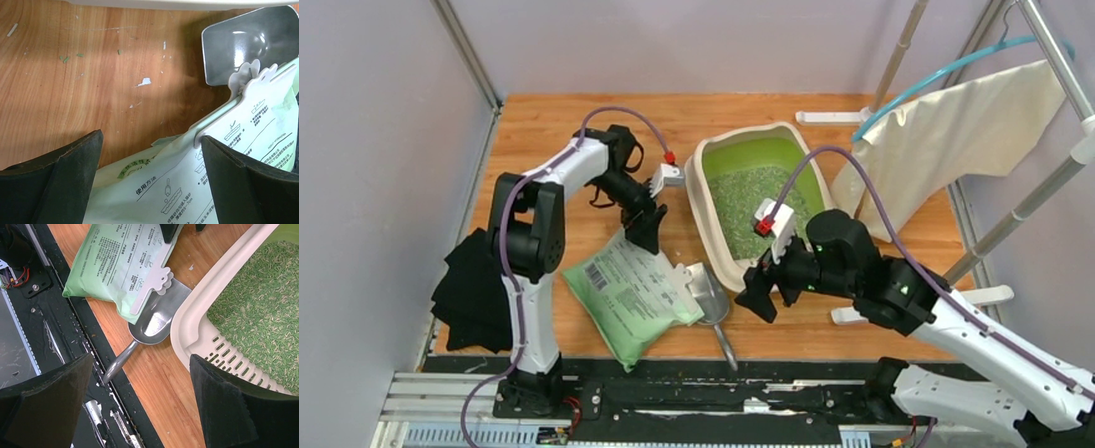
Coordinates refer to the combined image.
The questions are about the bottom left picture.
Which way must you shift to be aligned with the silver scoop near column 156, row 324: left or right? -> right
